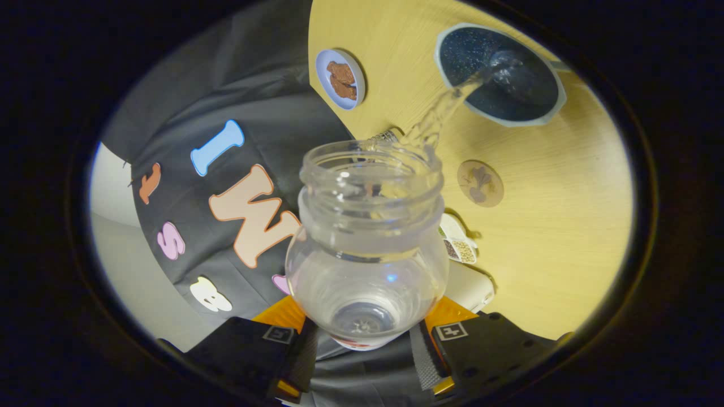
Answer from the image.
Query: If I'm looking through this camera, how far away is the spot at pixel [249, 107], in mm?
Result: 551 mm
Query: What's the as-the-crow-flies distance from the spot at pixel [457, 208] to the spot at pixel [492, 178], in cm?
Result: 12 cm
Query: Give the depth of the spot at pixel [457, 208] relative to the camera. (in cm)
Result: 32 cm
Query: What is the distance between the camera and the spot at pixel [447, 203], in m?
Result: 0.34 m
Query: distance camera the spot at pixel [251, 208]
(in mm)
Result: 611 mm
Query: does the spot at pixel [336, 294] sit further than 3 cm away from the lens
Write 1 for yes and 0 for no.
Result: 1
